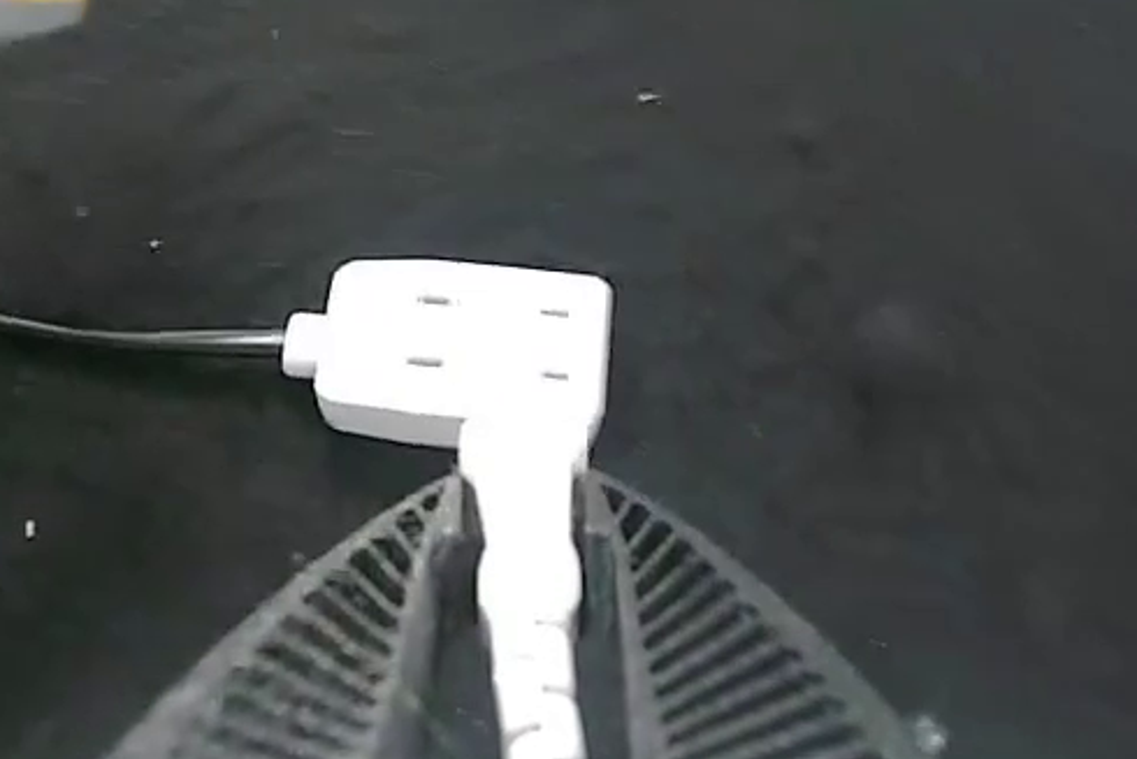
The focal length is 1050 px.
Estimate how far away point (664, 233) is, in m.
0.212
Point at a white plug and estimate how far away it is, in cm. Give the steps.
Location: (416, 347)
Endpoints: (286, 341), (605, 367)
Size in pixels = √((605 − 286)² + (367 − 341)²) = 320 px
Real size ≈ 5.5 cm
Depth = focal length × real size ÷ size in pixels = 1050 × 5.5 ÷ 320 = 18.0 cm
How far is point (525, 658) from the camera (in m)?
0.109
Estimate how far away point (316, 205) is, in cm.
20.3
